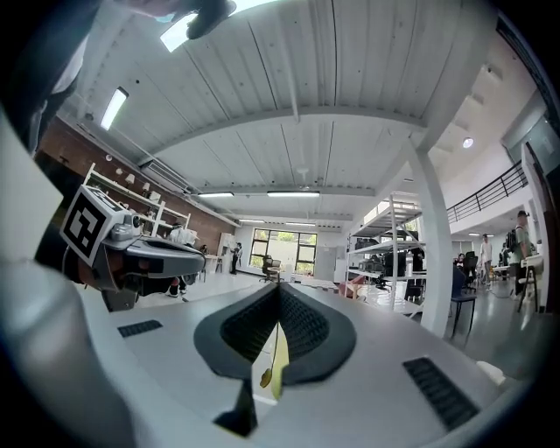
The distance from the camera to the point at <359, 178> is 8 feet.
The range from the camera to the point at <297, 202> is 14 feet.
Along the camera's viewing axis, the point at <332, 170> is 8 feet out.
The distance from the camera to the point at <210, 146> is 7 feet.
In camera coordinates, the point at <356, 186> has a depth of 9 feet.
